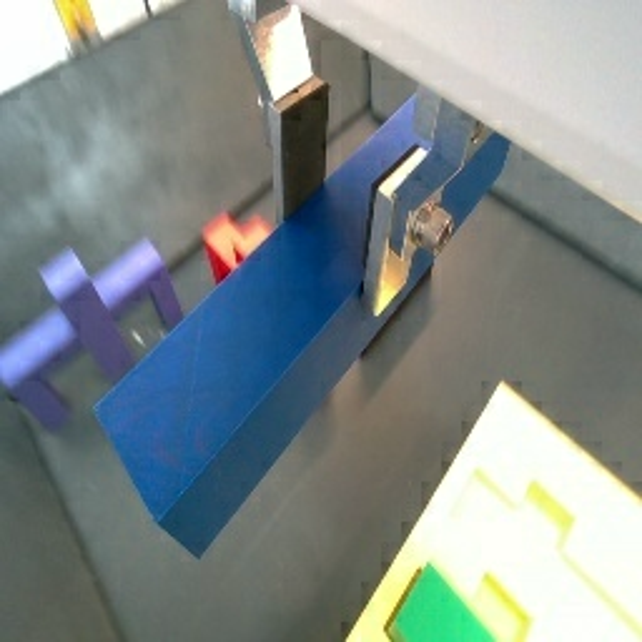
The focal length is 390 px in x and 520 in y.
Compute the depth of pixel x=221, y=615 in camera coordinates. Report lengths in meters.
The depth is 0.30 m.

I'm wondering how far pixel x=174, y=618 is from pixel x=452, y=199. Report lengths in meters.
About 0.30 m apart.

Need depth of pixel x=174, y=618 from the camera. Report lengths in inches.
About 12 in from the camera.

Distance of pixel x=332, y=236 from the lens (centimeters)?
I'd estimate 16 cm.

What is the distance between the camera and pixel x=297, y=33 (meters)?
0.14 m or so.

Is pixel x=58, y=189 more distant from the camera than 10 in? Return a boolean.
True

